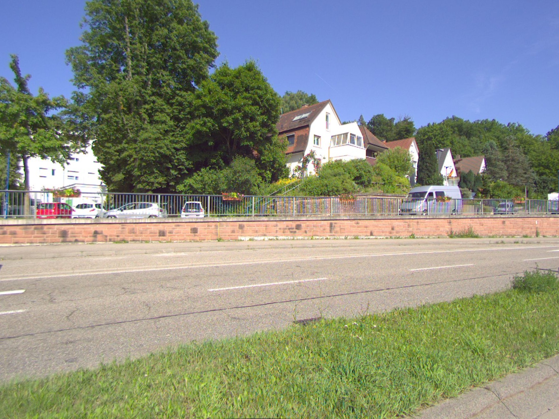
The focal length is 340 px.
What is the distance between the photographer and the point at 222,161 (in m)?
29.9

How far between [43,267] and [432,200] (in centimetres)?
2409

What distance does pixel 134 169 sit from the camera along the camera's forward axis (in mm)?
27097

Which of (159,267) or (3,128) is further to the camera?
(3,128)

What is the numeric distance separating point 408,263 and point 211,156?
22411 mm

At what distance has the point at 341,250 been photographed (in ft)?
43.1

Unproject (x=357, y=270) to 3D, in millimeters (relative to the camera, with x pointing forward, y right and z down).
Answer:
(9023, 2023, 1511)

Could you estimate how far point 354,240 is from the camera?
16.2 meters

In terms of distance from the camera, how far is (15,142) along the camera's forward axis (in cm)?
1246

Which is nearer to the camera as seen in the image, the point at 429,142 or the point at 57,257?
the point at 57,257

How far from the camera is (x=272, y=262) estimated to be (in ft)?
33.4

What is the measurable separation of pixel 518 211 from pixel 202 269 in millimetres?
24696

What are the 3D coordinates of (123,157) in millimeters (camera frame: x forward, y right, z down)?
(31226, -14441, -4640)

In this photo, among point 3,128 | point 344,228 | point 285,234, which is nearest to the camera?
point 3,128

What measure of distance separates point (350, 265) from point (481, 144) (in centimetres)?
7709

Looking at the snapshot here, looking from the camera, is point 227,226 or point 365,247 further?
point 227,226

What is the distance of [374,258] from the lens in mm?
11357

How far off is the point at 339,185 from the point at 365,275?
19.2 meters

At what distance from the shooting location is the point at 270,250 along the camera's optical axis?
41.4 feet

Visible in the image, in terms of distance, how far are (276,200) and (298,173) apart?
6397mm

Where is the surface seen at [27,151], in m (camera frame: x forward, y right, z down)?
(13.27, -10.08, -2.26)

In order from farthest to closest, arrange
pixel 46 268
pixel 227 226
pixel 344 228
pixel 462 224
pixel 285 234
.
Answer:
pixel 462 224 > pixel 344 228 > pixel 285 234 > pixel 227 226 > pixel 46 268

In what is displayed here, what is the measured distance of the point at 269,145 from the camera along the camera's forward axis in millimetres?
32476
